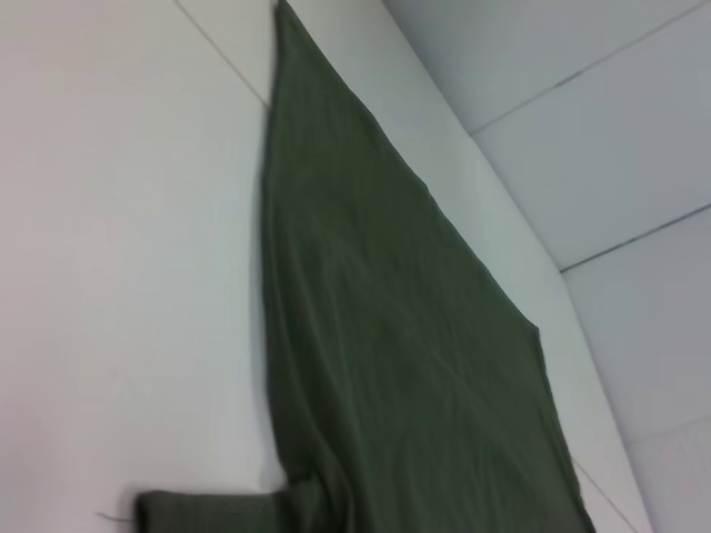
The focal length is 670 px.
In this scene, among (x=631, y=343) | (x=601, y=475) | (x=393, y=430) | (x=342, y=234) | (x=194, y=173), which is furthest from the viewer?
(x=631, y=343)

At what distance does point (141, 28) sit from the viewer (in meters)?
0.36

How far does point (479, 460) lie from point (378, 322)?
140 millimetres

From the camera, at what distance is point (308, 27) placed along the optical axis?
0.61m

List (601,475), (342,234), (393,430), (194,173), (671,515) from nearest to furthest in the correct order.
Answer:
1. (194,173)
2. (393,430)
3. (342,234)
4. (601,475)
5. (671,515)

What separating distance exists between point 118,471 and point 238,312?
11.1 cm

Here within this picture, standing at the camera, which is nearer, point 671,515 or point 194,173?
point 194,173

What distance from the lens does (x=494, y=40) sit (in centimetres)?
103.5

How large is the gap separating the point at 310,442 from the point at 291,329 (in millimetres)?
60

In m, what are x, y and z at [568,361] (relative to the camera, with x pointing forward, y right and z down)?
(1.015, 0.328, 0.135)

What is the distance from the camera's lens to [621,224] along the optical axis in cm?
129.0

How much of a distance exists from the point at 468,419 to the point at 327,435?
0.733ft

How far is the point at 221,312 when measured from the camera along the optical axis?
308 millimetres

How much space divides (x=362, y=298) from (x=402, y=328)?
2.18 inches

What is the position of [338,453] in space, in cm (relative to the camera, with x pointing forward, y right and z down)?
(32.8, -0.5, 8.8)

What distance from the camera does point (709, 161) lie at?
1.19 metres

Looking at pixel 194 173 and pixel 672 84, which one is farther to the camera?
pixel 672 84

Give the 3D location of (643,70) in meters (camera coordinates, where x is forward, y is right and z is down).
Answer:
(1.077, 0.466, -0.317)

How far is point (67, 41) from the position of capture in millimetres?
298

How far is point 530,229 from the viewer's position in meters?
1.27

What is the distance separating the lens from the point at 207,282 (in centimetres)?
30.9

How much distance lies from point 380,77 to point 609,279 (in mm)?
749

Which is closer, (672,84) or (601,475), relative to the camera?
(601,475)
